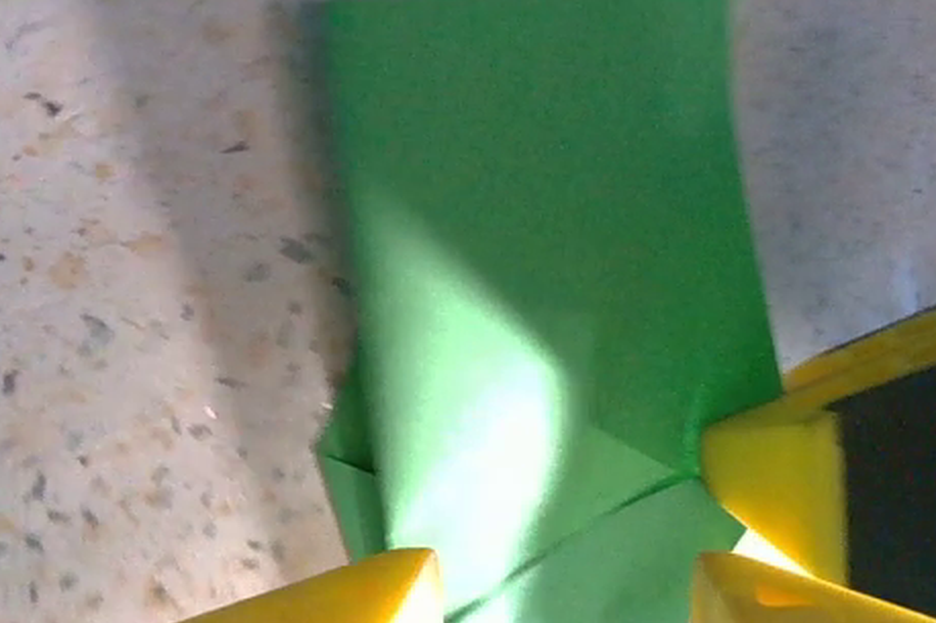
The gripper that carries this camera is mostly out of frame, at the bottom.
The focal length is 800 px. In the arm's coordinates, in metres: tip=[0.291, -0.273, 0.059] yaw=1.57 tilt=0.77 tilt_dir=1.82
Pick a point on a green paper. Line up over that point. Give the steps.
Green paper: at (534, 284)
Where the gripper would land: (363, 455)
Gap right in the image ≈ 0.034 m
Gap up in the image ≈ 0.022 m
Image right, in the arm's axes = (cos(yaw), sin(yaw)) = (cos(1.57), sin(1.57)) = (0.001, 1.000)
Image up, in the arm's axes = (-sin(yaw), cos(yaw)) = (-1.000, 0.001)
Move = gap right × image right + gap up × image up = 0.034 × (0.001, 1.000) + 0.022 × (-1.000, 0.001) = (-0.022, 0.034) m
Goal = tip + move = (0.291, -0.273) + (-0.022, 0.034) = (0.269, -0.239) m
Distance to move = √((-0.022)² + 0.034²) = 0.040 m
Lined up before moving (within 0.02 m)? 0.040 ≥ 0.02, so no
